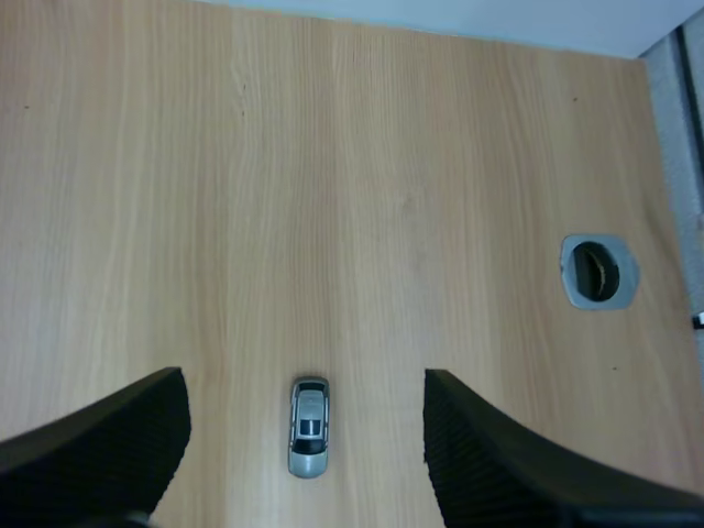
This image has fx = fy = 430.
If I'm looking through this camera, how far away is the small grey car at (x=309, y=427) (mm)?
287 millimeters
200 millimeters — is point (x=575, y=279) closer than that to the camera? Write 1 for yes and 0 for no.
0
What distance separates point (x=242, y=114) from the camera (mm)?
336 millimeters
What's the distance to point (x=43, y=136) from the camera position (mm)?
300 millimeters
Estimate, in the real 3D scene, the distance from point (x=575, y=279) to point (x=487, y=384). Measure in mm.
127 millimeters
